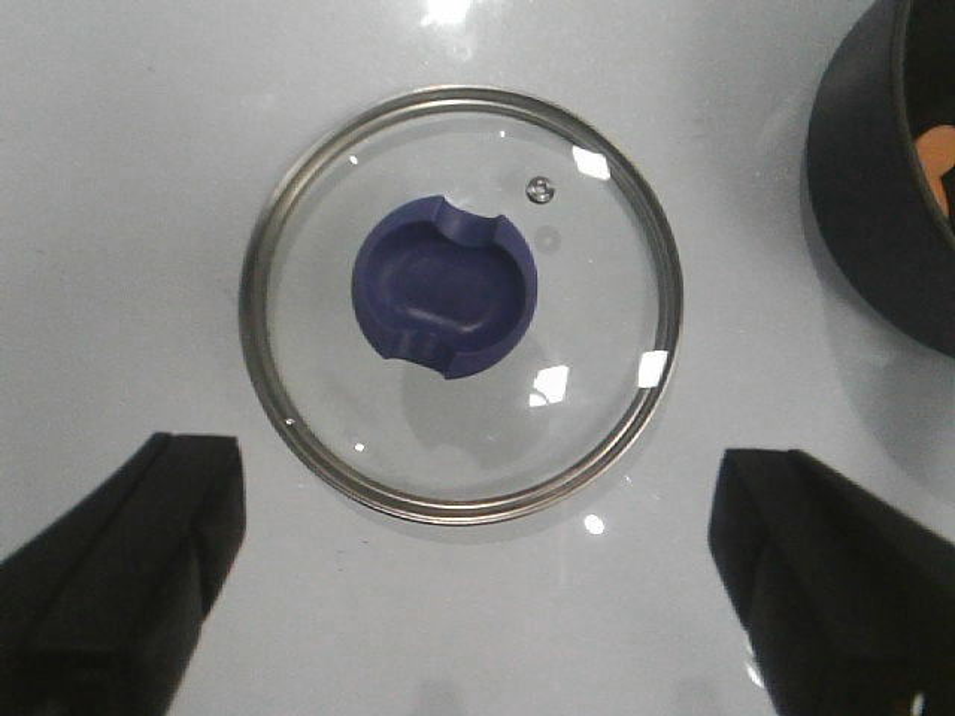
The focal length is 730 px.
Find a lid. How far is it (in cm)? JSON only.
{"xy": [463, 294], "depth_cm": 24.6}
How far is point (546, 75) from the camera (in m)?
0.30
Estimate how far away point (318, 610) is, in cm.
29.1
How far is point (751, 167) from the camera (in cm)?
29.3
